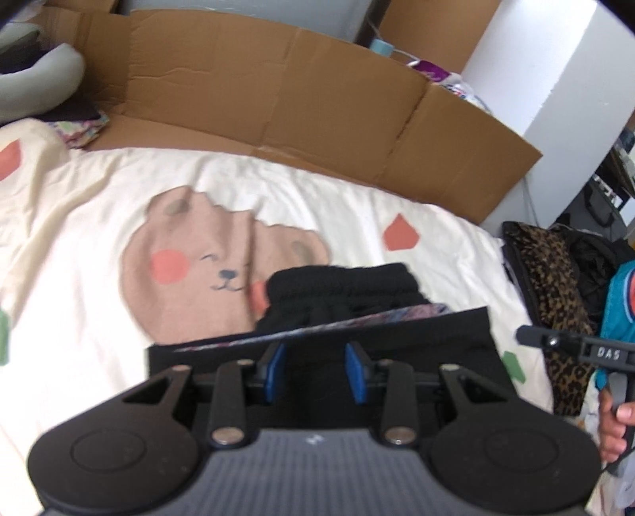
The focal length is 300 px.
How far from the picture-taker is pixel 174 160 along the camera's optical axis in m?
0.33

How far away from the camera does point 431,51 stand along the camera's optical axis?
20.02 inches

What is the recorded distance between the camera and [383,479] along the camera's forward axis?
0.04m

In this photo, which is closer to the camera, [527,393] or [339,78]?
[527,393]

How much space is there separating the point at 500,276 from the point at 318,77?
1.400 ft

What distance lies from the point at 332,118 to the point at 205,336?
37.3cm

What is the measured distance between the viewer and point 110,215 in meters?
0.24

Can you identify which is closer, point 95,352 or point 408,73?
point 95,352

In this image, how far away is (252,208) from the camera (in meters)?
0.33

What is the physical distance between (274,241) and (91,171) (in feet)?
0.84

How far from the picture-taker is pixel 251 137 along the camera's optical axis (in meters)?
0.45

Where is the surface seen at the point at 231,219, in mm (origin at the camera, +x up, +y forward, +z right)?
(65, 300, -88)

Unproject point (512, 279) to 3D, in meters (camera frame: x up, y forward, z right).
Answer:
(0.002, 0.412, 0.334)

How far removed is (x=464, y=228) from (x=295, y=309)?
367 mm

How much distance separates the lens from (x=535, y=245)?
15.31 inches

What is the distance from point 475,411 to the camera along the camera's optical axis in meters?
0.06

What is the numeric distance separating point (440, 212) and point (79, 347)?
0.52 m

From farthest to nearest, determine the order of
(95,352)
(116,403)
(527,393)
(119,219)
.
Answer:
(527,393) > (119,219) > (95,352) > (116,403)

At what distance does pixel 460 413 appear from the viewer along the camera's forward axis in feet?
0.21

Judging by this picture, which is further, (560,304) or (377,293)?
(560,304)

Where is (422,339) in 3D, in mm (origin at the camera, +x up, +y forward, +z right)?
(-41, 192, 76)

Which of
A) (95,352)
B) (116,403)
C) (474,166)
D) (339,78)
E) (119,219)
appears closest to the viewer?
(116,403)

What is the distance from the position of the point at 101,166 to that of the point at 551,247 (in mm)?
734
